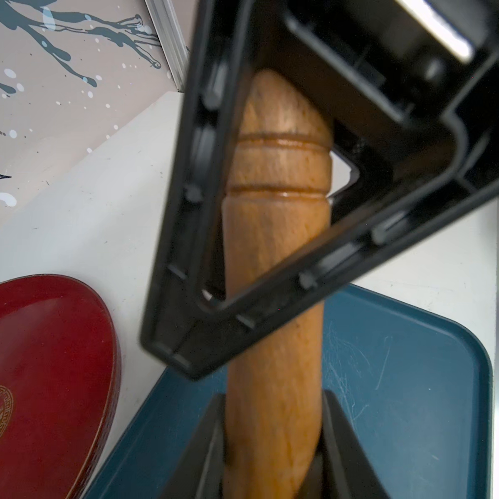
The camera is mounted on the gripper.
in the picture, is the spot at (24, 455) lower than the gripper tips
yes

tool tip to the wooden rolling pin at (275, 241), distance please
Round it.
roughly 6 centimeters

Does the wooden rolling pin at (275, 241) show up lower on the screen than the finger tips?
no

